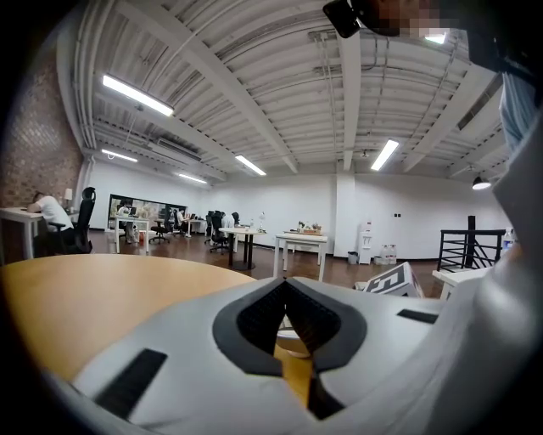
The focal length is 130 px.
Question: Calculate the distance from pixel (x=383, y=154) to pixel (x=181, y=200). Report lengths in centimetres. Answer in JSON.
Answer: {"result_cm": 605.6}

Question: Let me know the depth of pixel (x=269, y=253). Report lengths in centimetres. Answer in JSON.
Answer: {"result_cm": 327.2}

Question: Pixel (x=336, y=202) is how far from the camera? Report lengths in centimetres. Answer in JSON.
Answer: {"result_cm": 355.3}

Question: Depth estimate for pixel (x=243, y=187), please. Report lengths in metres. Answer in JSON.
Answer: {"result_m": 4.466}

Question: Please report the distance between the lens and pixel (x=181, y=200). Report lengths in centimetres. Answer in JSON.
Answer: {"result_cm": 408.3}

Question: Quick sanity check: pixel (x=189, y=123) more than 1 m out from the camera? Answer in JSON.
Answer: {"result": true}

